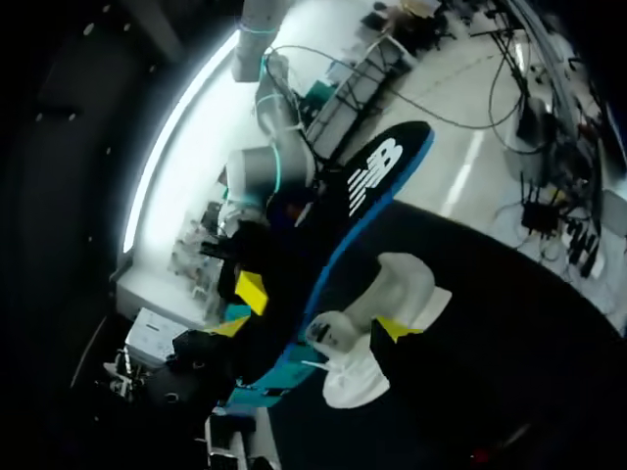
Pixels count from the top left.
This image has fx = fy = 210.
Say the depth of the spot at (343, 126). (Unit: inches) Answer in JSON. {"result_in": 116.2}
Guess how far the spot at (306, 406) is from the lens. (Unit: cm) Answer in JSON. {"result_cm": 37.0}
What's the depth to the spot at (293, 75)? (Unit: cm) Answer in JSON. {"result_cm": 231.0}
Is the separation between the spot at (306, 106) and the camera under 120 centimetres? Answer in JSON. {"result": false}
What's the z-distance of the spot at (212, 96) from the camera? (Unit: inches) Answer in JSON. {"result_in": 88.0}
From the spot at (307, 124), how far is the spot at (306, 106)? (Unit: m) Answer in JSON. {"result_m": 0.266}
